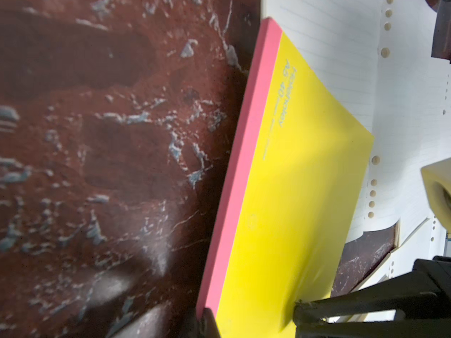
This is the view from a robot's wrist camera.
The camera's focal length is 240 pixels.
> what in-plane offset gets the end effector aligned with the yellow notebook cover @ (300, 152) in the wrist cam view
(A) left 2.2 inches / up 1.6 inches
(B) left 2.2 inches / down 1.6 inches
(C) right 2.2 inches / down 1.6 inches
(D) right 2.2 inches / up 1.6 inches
D
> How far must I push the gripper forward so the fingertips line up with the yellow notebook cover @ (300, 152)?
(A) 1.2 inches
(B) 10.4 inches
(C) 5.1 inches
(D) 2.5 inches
D
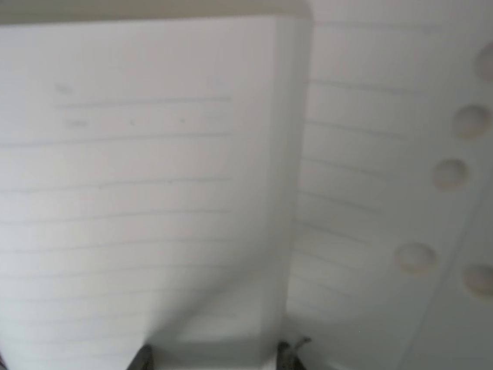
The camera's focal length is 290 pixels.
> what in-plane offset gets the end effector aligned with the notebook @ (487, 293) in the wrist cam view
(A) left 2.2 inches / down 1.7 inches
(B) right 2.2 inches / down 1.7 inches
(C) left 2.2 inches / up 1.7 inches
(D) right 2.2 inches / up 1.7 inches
D
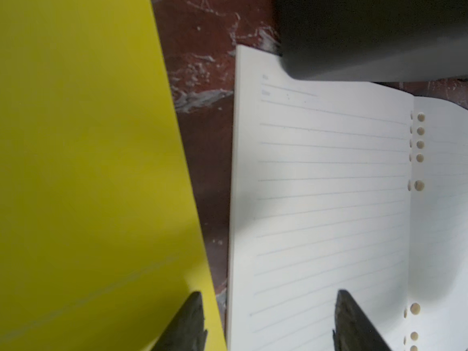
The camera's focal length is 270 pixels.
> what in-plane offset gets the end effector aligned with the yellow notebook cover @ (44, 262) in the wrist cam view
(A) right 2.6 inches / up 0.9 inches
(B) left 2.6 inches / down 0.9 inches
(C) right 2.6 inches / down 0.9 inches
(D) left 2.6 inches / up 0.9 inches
D
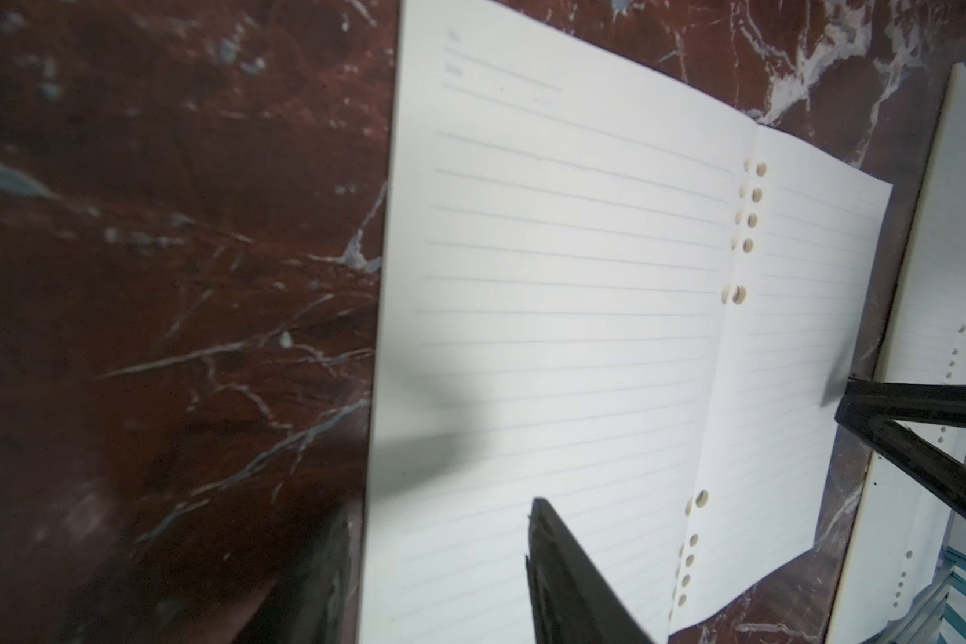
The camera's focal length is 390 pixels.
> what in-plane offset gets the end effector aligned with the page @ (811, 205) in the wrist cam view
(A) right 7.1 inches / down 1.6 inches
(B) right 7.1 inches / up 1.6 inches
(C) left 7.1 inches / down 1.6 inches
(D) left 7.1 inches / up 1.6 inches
B
